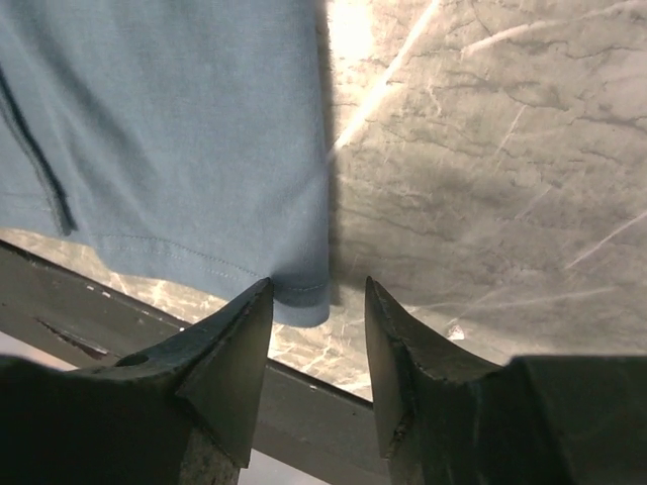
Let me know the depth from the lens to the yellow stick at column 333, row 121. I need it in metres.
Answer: Not in frame.
